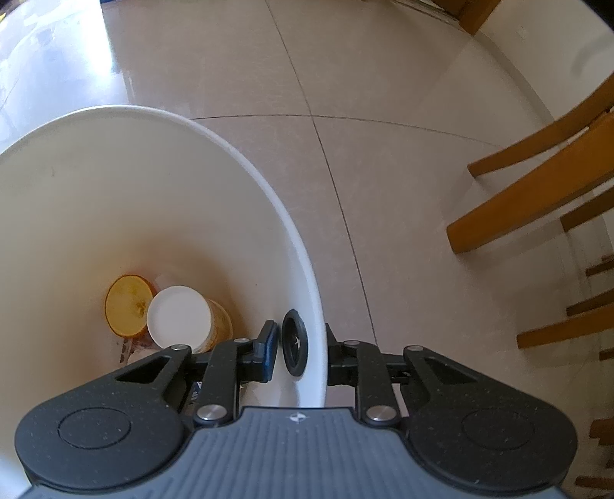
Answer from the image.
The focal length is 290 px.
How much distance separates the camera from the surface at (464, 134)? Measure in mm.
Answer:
659
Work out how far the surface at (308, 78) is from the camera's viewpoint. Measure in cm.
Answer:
54.8
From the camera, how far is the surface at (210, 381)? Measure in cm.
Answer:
6.6
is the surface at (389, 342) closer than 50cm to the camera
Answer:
yes
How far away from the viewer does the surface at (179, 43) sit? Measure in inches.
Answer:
19.8
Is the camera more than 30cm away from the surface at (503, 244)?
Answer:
yes
